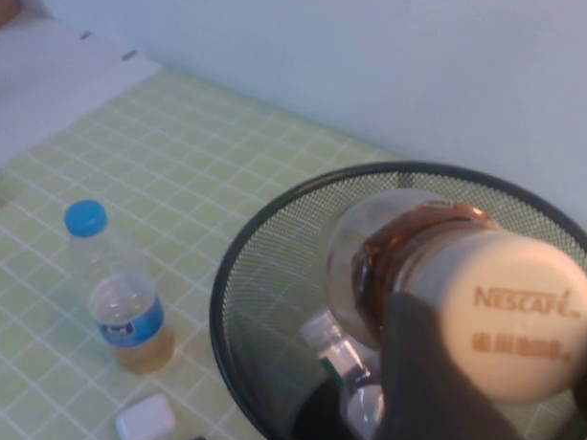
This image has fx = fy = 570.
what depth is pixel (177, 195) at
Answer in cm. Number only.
83.0
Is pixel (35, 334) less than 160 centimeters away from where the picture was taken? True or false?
true
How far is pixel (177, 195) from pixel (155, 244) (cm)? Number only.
9.9
